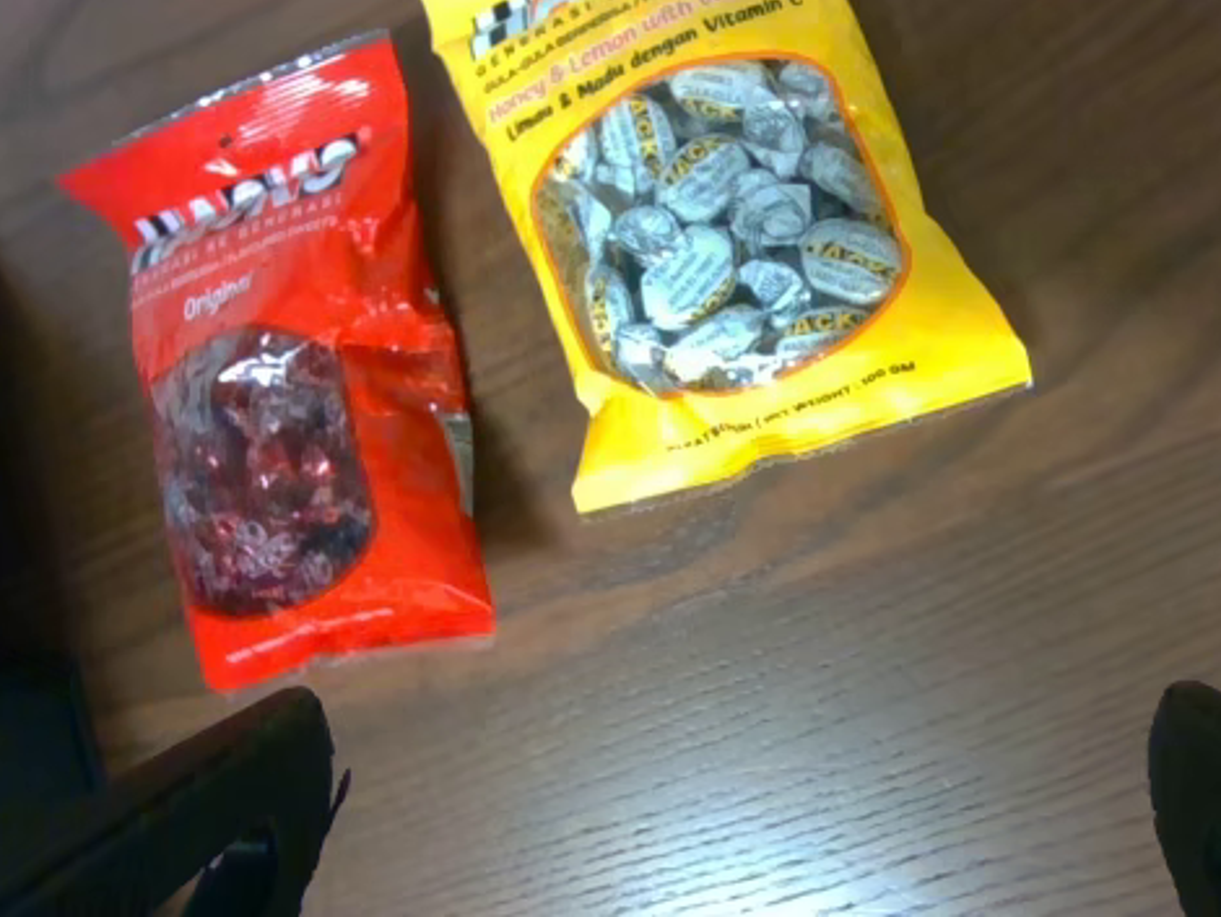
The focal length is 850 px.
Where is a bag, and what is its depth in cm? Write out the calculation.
Location: (253, 193)
Edge pixels: (224, 93), (343, 652)
Apparent span = √((343 - 224)² + (652 - 93)²) = 572 px
True span ≈ 16.1 cm
Distance from the camera = focal length · true span / apparent span = 850 · 16.1 / 572 = 23.9 cm
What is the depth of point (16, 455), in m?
0.287
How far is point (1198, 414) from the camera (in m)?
0.194
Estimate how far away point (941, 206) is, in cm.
20.9
